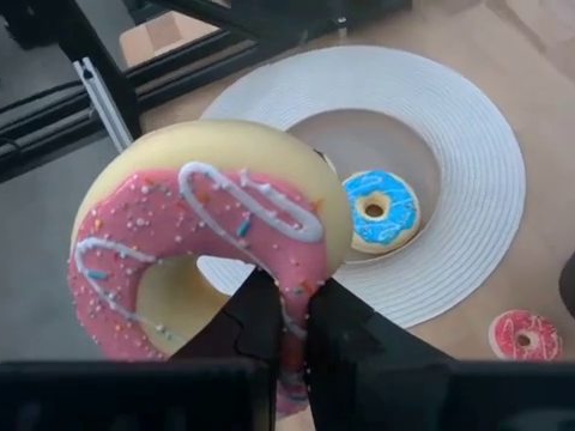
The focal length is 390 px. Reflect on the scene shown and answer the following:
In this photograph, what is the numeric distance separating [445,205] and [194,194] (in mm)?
376

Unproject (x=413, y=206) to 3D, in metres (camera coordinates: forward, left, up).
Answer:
(0.376, -0.117, 0.008)

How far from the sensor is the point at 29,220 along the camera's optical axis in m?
1.701

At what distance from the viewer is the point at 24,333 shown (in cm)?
146.1

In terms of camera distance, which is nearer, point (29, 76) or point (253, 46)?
point (253, 46)

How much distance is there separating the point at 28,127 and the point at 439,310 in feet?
1.887

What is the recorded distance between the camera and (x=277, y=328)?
0.233 ft

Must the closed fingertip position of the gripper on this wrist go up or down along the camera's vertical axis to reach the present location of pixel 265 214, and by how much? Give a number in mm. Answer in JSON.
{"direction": "up", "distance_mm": 18}

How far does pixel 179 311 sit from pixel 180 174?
0.133 feet

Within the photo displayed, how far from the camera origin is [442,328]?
1.180ft

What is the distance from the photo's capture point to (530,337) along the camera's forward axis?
1.089 ft

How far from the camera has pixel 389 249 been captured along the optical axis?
37.1 cm

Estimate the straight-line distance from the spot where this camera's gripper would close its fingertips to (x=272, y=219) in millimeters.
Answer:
34

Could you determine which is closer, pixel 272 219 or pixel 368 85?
pixel 272 219

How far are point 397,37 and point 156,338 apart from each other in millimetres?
529

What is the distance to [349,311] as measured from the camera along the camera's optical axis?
0.074m

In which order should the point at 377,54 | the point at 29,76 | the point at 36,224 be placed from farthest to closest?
the point at 29,76, the point at 36,224, the point at 377,54

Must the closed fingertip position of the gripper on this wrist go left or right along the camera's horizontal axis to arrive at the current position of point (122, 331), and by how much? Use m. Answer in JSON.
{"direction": "left", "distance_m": 0.041}

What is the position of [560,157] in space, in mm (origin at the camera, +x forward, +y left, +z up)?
(416, -272, 59)

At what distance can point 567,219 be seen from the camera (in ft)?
1.272

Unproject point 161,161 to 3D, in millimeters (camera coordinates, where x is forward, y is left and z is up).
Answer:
(80, 27, 12)

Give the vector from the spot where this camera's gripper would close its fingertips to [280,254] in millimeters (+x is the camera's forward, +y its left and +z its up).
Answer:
(-26, 1, 10)

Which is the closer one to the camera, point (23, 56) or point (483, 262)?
point (483, 262)

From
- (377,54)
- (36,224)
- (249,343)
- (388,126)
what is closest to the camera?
(249,343)

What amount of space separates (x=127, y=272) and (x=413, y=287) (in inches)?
13.10

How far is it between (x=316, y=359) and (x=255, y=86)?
0.481m

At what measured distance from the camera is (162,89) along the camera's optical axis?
1.731 feet
